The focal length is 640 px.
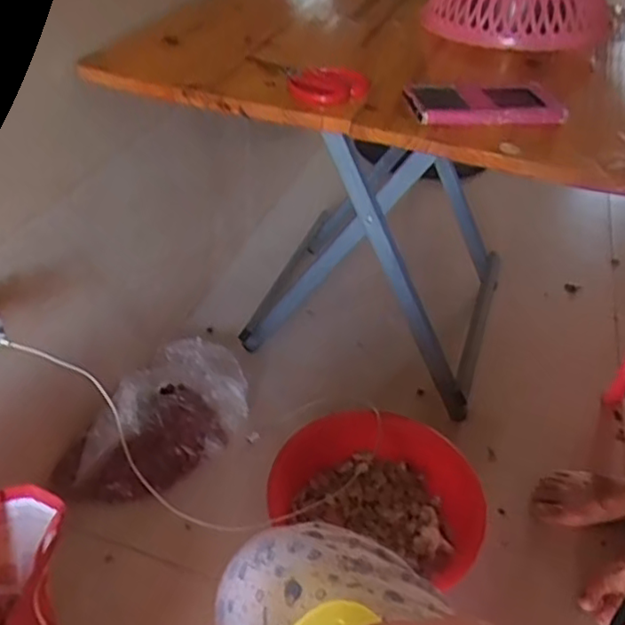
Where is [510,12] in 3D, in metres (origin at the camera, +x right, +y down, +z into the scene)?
(0.236, -0.356, 0.756)

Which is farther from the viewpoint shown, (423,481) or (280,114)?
(423,481)

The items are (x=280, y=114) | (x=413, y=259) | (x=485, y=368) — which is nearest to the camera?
(x=280, y=114)

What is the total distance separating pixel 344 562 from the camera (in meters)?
0.405

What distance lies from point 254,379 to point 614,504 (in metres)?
0.642

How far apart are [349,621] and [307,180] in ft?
3.808

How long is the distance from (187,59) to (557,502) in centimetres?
81.2

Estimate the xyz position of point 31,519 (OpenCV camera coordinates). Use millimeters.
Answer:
(-267, 197, 605)

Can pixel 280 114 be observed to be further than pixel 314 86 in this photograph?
No

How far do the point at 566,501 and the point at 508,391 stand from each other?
2.398ft

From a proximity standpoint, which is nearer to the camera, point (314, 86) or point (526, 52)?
point (314, 86)

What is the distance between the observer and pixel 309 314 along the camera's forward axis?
4.315 feet

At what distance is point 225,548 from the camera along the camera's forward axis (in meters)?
0.863

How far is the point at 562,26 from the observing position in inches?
29.51

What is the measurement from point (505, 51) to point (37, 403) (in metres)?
0.785

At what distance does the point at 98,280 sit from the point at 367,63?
49.3 centimetres

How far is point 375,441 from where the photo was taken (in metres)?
0.954

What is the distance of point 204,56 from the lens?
0.835m

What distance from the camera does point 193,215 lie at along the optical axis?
1.179 metres

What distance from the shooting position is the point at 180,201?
3.691 feet

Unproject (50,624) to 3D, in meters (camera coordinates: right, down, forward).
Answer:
(-0.251, 0.299, 0.610)

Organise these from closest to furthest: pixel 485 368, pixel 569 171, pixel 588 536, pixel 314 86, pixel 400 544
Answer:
pixel 569 171 < pixel 314 86 < pixel 400 544 < pixel 588 536 < pixel 485 368

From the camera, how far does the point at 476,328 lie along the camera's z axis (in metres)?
1.527
